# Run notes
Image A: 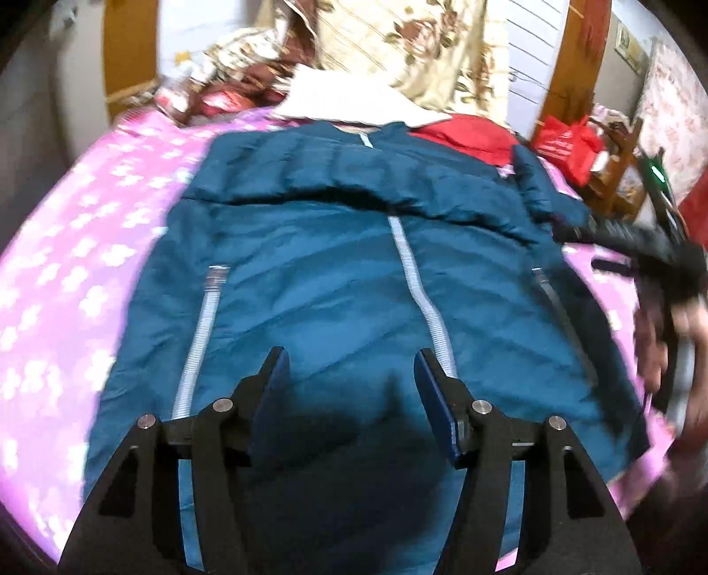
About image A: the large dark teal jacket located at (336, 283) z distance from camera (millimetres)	217
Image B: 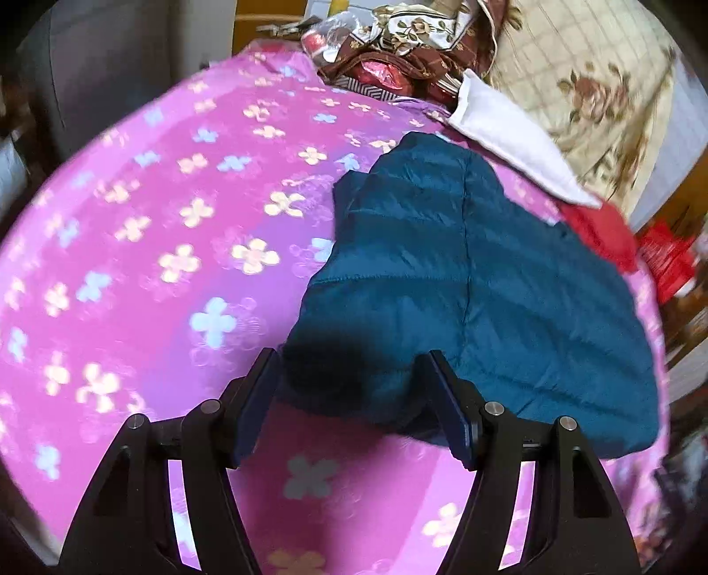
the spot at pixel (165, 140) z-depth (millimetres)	290
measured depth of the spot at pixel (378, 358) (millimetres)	130
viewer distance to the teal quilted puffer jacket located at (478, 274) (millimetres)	168
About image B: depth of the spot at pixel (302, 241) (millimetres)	254
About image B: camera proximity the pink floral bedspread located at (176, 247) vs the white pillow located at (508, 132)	pink floral bedspread
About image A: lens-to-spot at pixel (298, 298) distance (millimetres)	204
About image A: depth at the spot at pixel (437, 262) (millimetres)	259
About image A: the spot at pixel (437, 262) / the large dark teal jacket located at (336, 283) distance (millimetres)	108
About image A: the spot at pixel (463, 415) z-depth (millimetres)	70
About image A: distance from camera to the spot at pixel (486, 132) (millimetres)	580
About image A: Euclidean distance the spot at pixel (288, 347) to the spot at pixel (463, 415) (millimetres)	131
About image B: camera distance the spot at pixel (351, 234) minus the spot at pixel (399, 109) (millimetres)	-330
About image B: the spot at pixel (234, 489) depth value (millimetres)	138
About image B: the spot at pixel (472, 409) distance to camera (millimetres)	72
